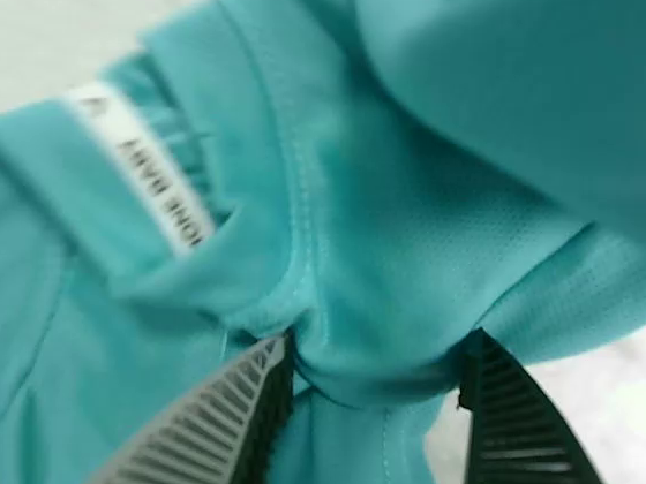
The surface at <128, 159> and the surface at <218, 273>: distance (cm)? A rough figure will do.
4 centimeters
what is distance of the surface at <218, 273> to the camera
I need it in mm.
131 millimeters
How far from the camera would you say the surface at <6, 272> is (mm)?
147 millimeters
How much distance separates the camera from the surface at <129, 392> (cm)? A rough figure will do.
14 centimeters
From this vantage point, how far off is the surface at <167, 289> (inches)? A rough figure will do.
5 inches
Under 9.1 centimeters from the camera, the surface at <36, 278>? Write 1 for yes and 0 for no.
0
